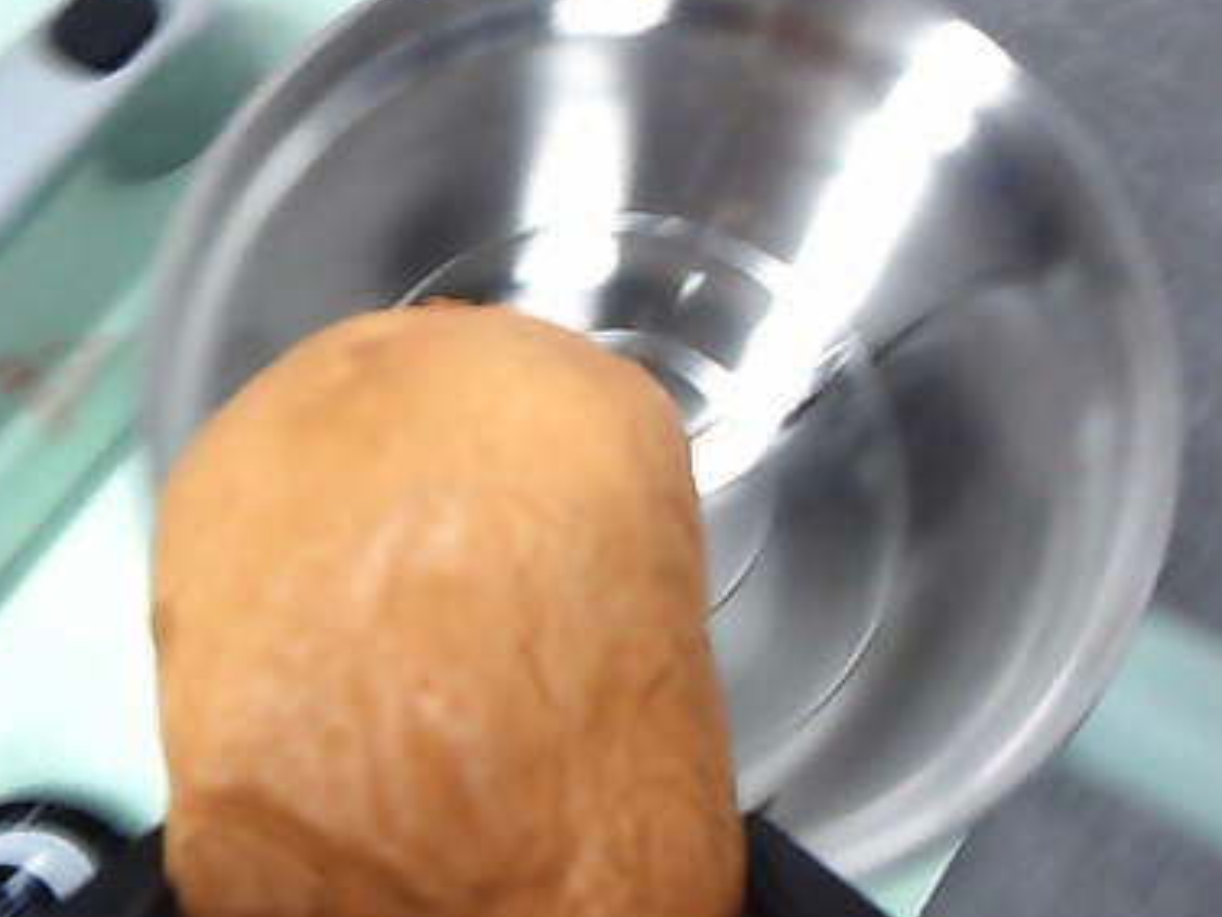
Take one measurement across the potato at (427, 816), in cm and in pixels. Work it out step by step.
True size ≈ 4.1 cm
Edges: (165, 840), (731, 789)
Apparent size = √((731 - 165)² + (840 - 789)²) = 568 px
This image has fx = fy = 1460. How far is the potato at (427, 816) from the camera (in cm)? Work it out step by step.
Distance = focal length × true size / apparent size = 1460 × 4.1 / 568 = 10.5 cm
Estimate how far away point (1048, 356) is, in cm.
23.7
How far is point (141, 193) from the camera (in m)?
0.280
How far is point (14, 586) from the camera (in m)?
0.292
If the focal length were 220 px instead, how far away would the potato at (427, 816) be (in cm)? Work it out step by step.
Distance = focal length × true size / apparent size = 220 × 4.1 / 568 = 1.6 cm
